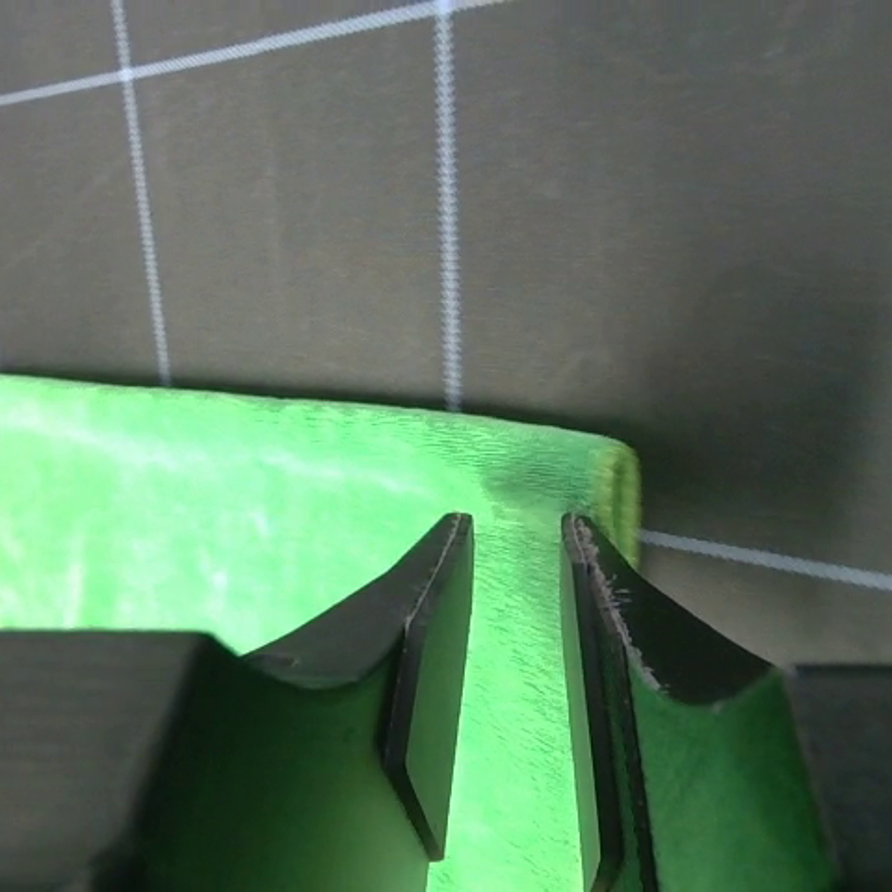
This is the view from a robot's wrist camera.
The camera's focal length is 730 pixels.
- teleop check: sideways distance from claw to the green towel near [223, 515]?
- Left by 85 mm
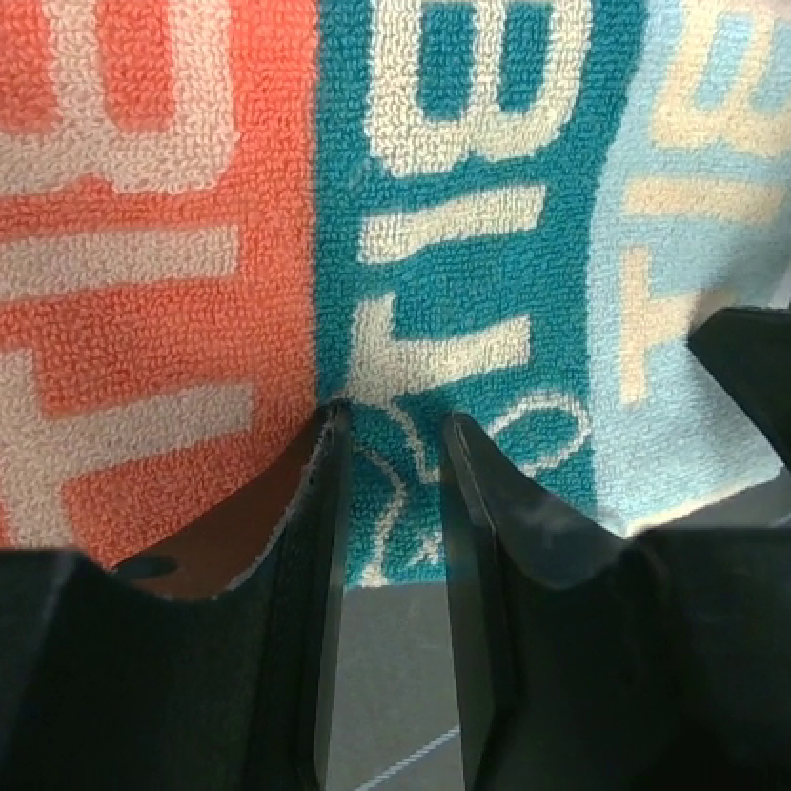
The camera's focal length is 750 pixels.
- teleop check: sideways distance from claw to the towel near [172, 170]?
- Left by 32 mm
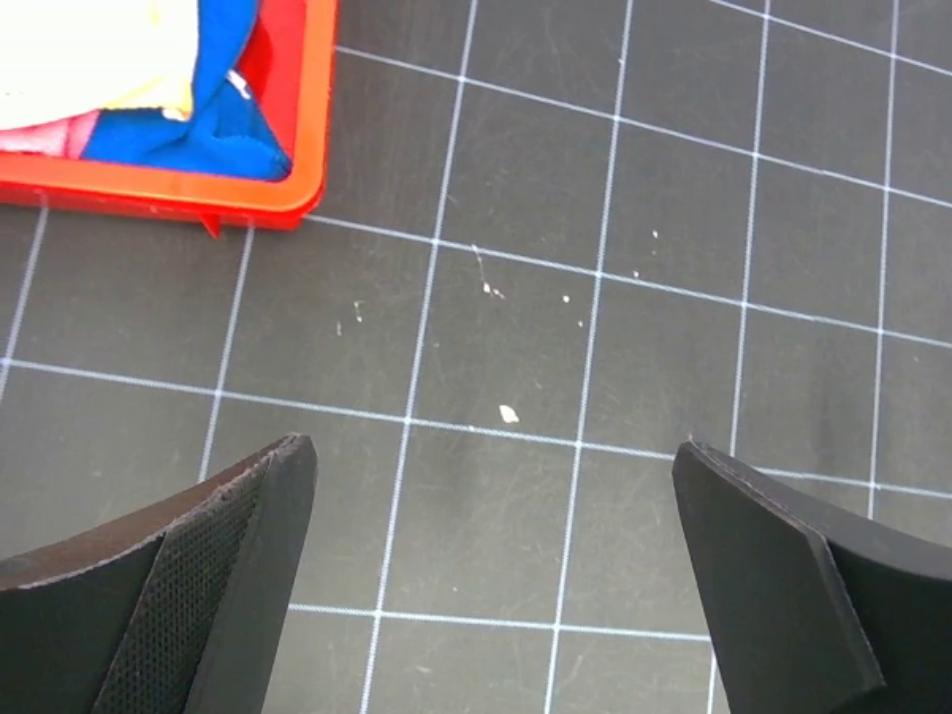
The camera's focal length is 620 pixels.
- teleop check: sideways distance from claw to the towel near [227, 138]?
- Left by 134 mm
